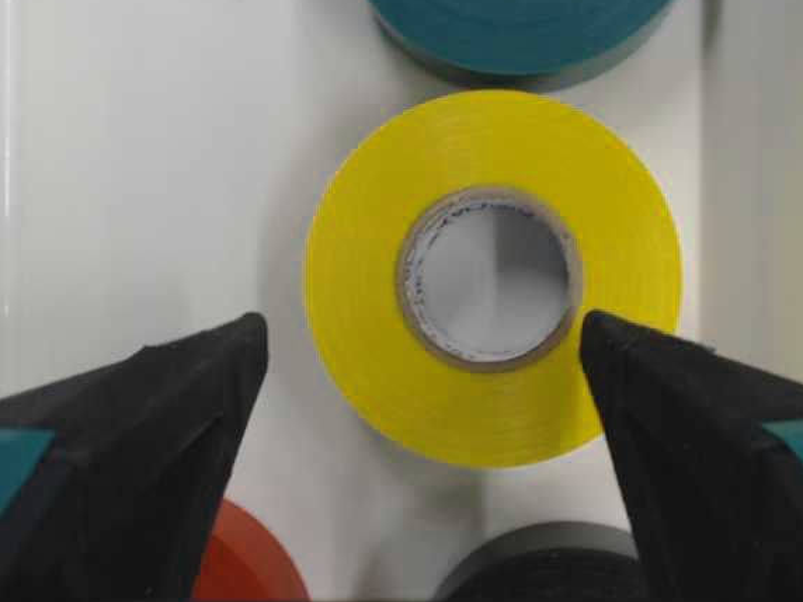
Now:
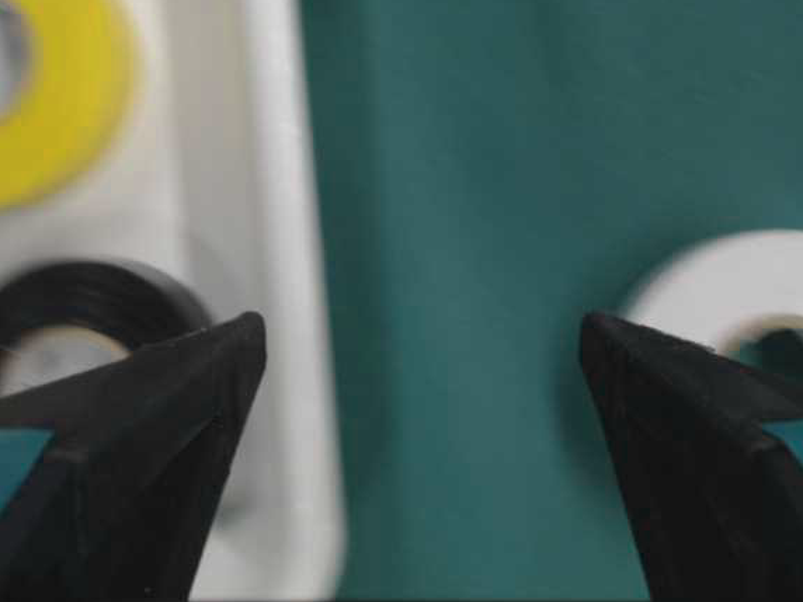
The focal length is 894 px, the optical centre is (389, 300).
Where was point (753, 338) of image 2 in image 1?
out of view
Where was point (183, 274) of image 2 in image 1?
hidden
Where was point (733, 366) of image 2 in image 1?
on the gripper
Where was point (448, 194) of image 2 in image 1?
out of view
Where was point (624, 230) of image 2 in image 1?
out of view
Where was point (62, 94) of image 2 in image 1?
hidden
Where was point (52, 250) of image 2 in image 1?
[539, 504]
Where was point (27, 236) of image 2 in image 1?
[509, 482]
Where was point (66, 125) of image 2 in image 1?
hidden
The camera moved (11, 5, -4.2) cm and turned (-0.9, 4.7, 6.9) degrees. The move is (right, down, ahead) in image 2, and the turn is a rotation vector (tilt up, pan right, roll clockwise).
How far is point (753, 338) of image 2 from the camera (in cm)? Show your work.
Match in image 1: out of view, so can't triangulate
Depth by eye ~ 22.4 cm
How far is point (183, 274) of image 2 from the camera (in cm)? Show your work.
Match in image 1: hidden, so can't triangulate
Depth by eye ~ 23.2 cm
